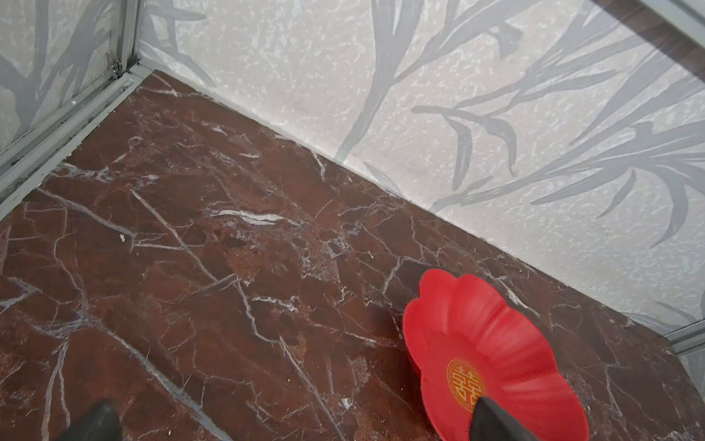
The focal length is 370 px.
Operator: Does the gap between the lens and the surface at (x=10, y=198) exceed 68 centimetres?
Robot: no
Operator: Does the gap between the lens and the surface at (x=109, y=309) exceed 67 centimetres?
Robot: no
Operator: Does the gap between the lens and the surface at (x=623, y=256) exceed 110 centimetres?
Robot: no
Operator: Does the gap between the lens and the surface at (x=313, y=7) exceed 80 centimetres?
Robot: no
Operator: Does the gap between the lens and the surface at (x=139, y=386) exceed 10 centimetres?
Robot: yes
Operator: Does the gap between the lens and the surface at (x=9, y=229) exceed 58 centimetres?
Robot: no
